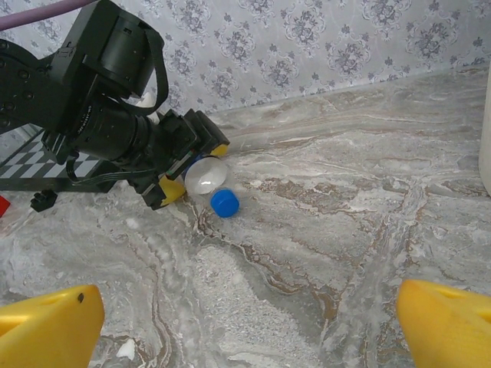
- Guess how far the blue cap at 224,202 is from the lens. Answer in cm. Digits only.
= 34.9
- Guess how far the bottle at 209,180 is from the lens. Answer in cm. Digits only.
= 37.7
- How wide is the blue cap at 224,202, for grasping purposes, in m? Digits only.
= 0.030
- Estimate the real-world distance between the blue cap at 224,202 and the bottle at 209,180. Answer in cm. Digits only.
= 4.4
